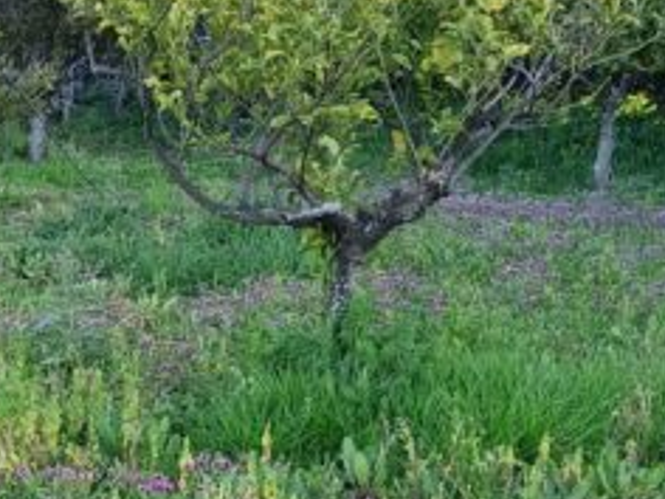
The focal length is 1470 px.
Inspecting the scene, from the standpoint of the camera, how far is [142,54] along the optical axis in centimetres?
685

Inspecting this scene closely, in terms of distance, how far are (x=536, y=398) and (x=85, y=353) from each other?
2357 mm

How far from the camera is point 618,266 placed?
1027 cm

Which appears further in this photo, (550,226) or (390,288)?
(550,226)

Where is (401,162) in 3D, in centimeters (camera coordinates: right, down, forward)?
(33, -44, 778)

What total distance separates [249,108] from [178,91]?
45 cm

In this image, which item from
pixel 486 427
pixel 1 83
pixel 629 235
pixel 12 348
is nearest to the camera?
pixel 486 427

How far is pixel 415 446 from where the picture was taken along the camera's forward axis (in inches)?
221

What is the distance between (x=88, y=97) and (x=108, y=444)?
1913 centimetres

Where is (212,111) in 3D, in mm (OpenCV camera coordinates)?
(-565, -642, 6955)

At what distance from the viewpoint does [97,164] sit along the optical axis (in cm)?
1812

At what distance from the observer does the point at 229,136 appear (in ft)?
22.1

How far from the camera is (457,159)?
23.7ft

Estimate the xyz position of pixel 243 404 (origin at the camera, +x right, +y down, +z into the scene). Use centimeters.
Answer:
(-35, 61, 584)

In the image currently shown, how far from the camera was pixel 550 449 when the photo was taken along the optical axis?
18.7ft

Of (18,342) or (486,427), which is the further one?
(18,342)

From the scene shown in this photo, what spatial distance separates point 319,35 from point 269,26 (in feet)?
0.73

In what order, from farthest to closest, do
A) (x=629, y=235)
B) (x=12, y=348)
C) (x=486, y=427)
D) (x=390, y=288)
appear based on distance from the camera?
(x=629, y=235)
(x=390, y=288)
(x=12, y=348)
(x=486, y=427)

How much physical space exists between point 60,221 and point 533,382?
287 inches

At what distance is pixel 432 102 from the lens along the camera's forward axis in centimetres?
748

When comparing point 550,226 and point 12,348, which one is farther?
point 550,226

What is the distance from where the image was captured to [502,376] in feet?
19.9

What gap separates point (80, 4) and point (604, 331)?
323 centimetres
